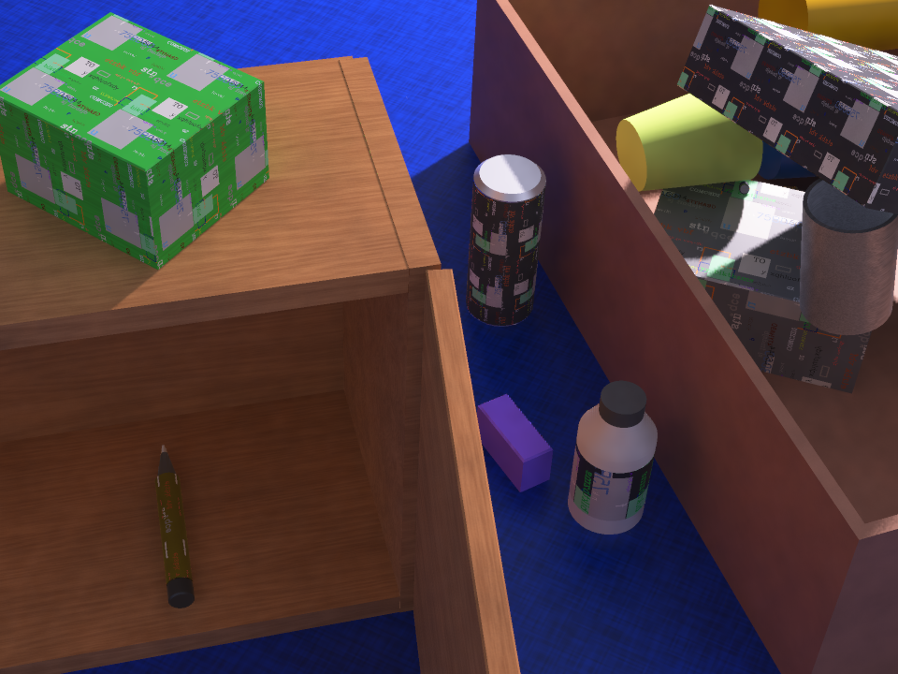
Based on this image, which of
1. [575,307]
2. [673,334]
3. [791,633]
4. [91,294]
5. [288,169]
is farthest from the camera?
[575,307]

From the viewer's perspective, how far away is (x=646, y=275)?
1086 millimetres

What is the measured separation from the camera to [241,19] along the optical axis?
151.8cm

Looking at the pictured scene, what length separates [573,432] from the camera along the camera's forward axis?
116.0cm

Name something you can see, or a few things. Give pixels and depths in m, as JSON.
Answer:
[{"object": "can", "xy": [504, 239], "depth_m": 1.166}, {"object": "box", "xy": [133, 138], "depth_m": 0.789}]

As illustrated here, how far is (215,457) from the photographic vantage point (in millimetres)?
1109

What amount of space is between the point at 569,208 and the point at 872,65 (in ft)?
0.79

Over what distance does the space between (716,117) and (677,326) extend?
0.698 ft

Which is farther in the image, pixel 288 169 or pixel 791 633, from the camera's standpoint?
pixel 791 633

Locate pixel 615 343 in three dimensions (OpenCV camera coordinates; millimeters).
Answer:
(123, 4, 1168)

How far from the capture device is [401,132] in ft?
4.61

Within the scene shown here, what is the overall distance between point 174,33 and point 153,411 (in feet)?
1.66

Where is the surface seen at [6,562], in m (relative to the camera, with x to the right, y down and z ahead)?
(-0.290, 0.147, 1.039)

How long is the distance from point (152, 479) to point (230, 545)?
0.263ft

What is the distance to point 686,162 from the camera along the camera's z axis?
1.19 meters

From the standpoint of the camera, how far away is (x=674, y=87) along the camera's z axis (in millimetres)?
1426

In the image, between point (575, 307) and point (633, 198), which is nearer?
point (633, 198)

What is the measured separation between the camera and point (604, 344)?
119.0 centimetres
